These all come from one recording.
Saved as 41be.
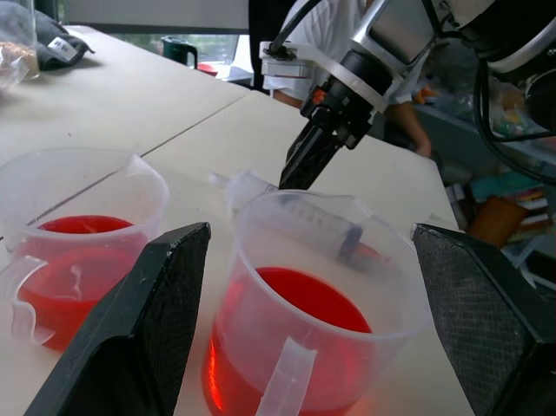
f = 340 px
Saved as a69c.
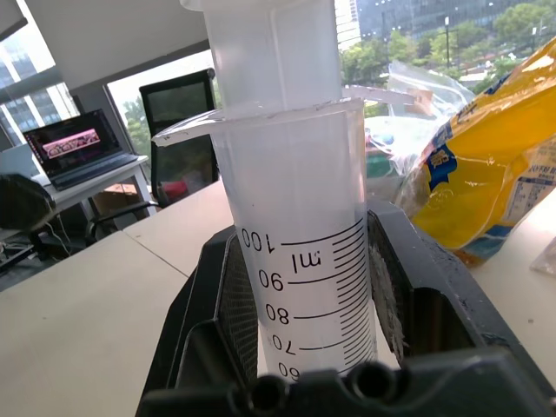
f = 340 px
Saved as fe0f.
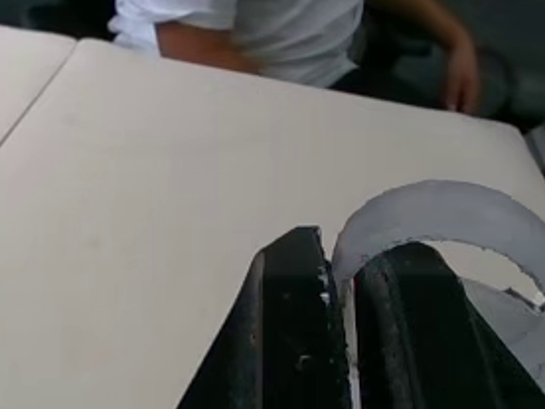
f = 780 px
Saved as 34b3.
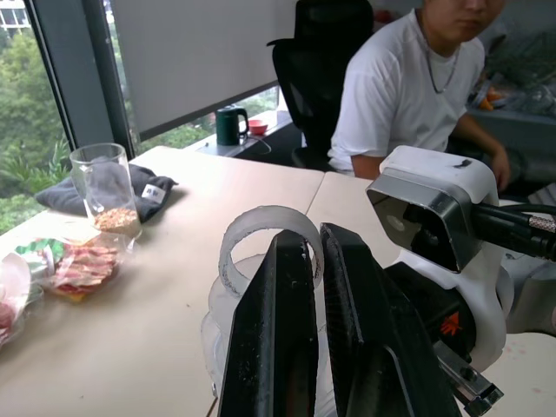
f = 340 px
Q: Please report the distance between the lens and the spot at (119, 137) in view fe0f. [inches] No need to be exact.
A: 20
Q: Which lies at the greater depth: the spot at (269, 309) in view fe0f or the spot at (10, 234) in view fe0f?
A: spot at (10, 234) in view fe0f
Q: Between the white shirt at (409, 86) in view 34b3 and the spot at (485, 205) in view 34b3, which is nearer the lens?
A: spot at (485, 205) in view 34b3
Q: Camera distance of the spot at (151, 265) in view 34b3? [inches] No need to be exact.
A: 17
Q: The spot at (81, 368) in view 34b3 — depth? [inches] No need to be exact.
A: 12
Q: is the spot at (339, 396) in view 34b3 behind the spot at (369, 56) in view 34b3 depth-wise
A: nope
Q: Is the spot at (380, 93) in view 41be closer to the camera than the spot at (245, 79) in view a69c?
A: nope
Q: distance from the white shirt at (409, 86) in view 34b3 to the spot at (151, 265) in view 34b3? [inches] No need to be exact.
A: 29
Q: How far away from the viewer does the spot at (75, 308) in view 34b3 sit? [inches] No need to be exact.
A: 14
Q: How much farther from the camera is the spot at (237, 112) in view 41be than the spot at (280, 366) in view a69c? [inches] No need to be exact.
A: 18
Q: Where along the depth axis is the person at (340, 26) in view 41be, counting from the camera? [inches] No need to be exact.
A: 34
